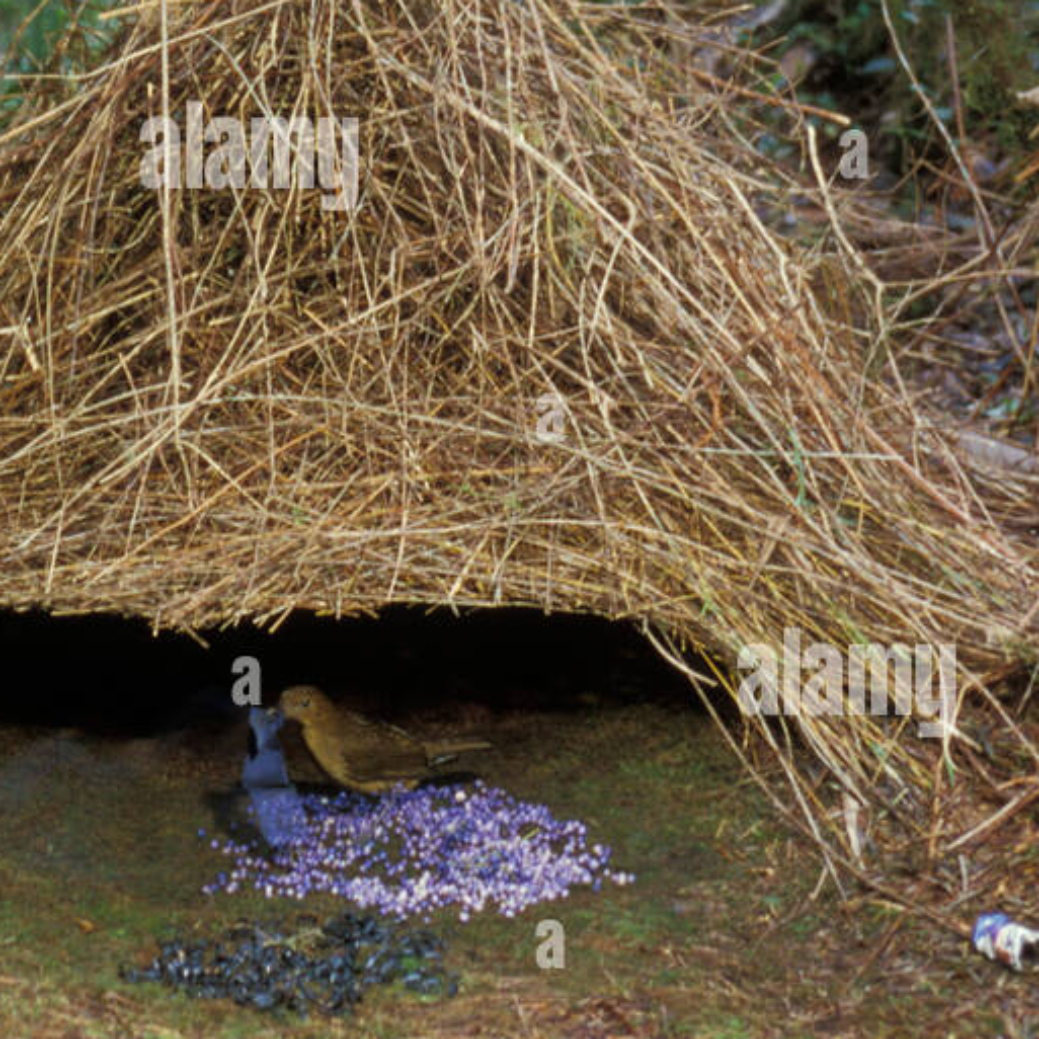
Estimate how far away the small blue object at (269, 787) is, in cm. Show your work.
Opposite edges: (252, 709), (282, 849)
True size ≈ 16.0 cm
Size in pixels = √((282 − 252)² + (849 − 709)²) = 143 px
Focal length ≈ 2190 px
Distance from the camera = focal length × true size / size in pixels = 2190 × 16.0 / 143 = 245.0 cm
